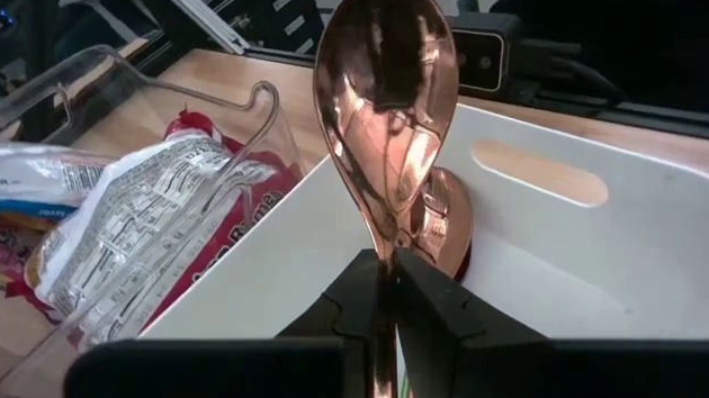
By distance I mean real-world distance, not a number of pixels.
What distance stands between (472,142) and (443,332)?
0.121m

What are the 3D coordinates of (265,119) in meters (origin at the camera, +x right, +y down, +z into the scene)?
(-0.086, -0.076, 0.352)

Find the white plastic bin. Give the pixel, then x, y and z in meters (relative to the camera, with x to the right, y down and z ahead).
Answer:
[579,254], at (0.100, 0.025, 0.161)

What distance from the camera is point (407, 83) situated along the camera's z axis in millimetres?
104

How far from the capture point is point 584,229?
0.151 m

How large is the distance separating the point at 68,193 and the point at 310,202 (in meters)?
0.159

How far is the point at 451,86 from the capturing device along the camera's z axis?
4.14 inches

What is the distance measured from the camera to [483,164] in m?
0.176

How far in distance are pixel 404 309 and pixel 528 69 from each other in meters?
0.226

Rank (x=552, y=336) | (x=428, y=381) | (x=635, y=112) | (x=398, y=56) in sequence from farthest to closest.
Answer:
(x=635, y=112) → (x=552, y=336) → (x=398, y=56) → (x=428, y=381)

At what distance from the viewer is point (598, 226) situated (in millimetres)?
144

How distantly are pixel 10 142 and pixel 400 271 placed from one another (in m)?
0.261

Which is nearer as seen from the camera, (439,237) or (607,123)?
(439,237)

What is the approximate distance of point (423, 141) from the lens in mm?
106

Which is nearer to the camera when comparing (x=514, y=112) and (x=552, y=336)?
(x=552, y=336)

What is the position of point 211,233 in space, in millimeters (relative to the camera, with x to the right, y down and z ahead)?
(-62, 15, 156)

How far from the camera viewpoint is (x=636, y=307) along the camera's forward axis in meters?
0.151

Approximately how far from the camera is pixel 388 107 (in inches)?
4.12
